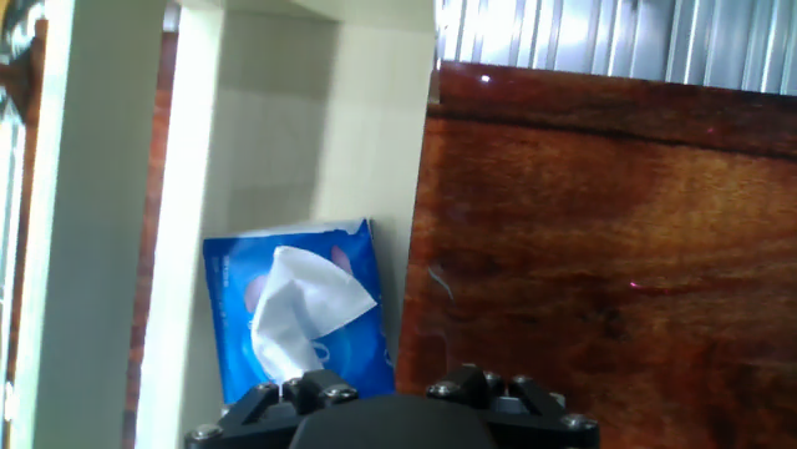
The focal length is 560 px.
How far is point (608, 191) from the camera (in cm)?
59.5
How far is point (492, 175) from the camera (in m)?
0.603
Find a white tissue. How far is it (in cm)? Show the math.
Position in the image: (314, 298)
Opposite edges: (256, 357), (335, 265)
Span in pixels = sqrt((335 - 256)^2 + (357 - 265)^2) = 121 px
Actual span: about 6.1 cm
Distance = focal length * actual span / span in pixels = 560 * 6.1 / 121 = 28.2 cm
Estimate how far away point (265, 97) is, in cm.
36.0
